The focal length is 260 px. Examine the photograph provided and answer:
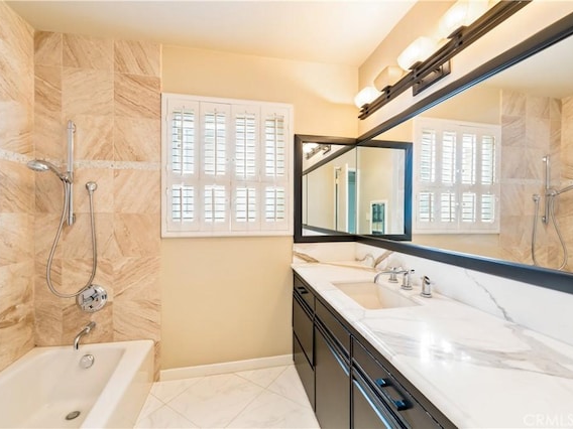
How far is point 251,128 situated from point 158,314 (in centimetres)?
168

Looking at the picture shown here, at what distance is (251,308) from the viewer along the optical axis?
2219 millimetres

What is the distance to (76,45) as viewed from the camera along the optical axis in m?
1.94

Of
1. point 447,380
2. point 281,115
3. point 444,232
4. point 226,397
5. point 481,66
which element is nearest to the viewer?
point 447,380

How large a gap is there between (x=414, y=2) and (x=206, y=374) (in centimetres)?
305

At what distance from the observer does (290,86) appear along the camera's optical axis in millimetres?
2279

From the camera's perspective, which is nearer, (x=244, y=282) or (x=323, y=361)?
(x=323, y=361)

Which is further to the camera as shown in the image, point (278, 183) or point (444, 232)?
point (278, 183)

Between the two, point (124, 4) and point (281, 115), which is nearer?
point (124, 4)

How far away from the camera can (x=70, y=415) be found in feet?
5.58

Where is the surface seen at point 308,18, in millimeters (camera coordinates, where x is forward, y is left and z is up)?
(1781, -148, 1337)

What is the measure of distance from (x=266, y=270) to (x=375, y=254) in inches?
35.9

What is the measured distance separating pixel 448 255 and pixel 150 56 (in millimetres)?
2495

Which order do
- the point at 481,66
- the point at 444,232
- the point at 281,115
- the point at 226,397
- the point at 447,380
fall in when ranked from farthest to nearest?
1. the point at 281,115
2. the point at 226,397
3. the point at 444,232
4. the point at 481,66
5. the point at 447,380

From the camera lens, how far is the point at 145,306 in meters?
2.04

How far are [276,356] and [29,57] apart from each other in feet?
9.70

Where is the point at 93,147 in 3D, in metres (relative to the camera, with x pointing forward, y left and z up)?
(1.95, 1.45, 0.50)

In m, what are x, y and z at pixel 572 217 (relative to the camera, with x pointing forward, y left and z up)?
(0.88, -0.96, -0.01)

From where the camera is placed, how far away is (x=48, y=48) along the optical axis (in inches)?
74.9

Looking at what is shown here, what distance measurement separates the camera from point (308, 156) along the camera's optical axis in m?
2.32

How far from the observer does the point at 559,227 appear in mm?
919

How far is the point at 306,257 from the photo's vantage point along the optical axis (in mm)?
2293

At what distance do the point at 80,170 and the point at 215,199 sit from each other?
0.99 m
